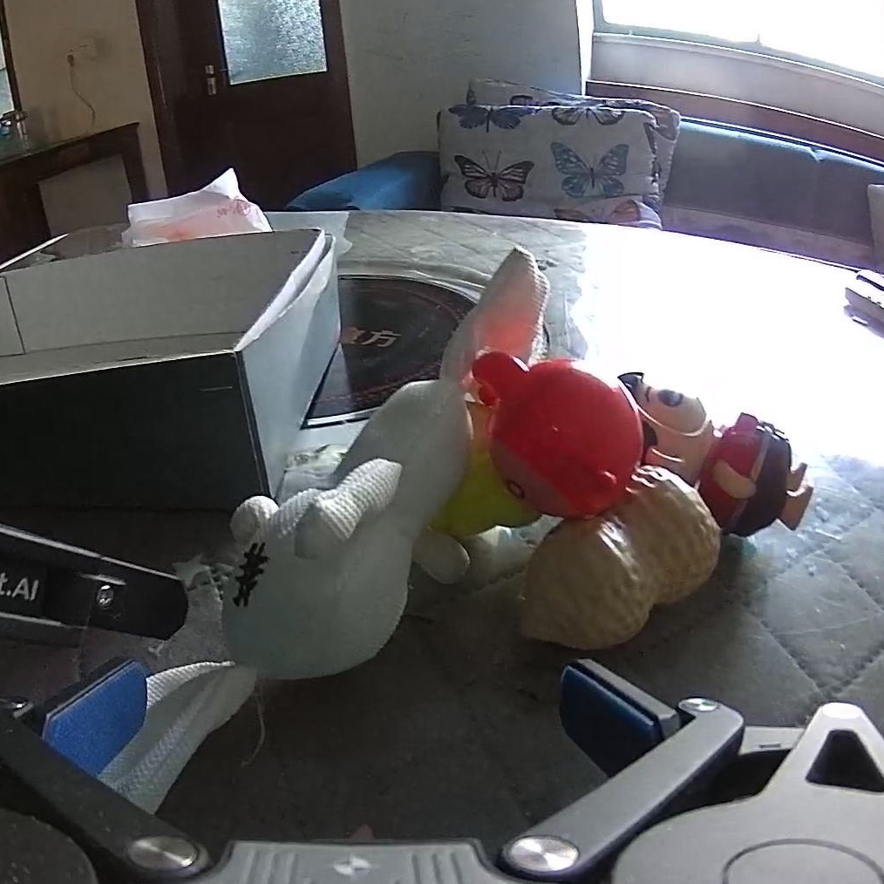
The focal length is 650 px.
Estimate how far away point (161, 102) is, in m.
2.083
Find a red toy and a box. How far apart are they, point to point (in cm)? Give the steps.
Red toy: at (567, 429), depth ≈ 17.5 cm
Box: at (151, 377), depth ≈ 23.0 cm
Difference in the image plane ≈ 13.9 cm
Depth difference = 23.0 - 17.5 = 5.5 cm
Total distance = √(difference in the image plane² + depth difference²) = √(13.9² + 5.5²) = 14.9 cm
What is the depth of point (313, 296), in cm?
31.9
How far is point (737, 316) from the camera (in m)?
0.396
